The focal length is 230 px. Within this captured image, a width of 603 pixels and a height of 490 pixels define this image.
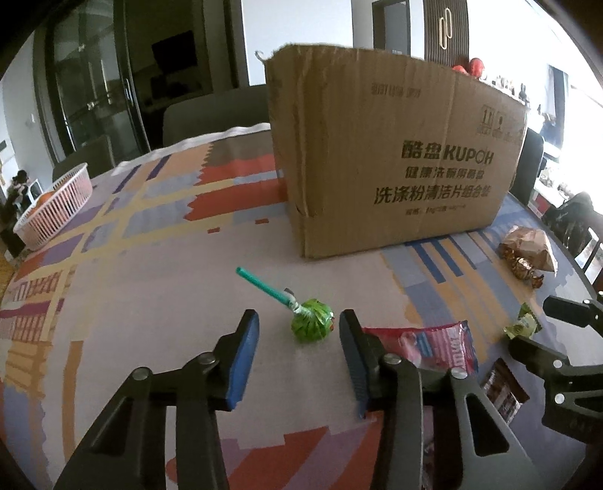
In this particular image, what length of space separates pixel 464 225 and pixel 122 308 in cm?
33.2

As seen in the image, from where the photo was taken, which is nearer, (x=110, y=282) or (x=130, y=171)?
(x=110, y=282)

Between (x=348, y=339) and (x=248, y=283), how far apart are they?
98 millimetres

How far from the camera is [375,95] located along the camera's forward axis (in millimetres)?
96

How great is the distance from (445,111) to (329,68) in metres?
0.08

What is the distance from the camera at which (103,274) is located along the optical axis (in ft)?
0.61

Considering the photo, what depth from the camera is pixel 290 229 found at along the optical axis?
8.39 inches

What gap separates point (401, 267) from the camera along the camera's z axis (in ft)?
0.57

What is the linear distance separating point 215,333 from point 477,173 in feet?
0.78

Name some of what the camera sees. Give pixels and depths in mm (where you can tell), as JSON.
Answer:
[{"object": "brown cardboard box", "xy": [396, 162], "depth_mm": 128}, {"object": "pink basket", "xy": [57, 211]}, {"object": "green lollipop", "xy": [312, 325], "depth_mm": 125}]

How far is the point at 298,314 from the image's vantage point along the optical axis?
0.419 ft

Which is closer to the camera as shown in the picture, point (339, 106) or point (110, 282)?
point (339, 106)

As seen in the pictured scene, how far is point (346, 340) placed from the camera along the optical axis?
10.2 centimetres

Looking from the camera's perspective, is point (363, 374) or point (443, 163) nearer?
point (363, 374)

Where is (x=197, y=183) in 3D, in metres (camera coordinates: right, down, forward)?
(-0.147, -0.105, 0.302)

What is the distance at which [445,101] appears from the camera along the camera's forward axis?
9.8cm

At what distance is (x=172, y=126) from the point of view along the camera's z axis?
0.55m

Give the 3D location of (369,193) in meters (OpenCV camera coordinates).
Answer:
(0.046, -0.041, 0.143)
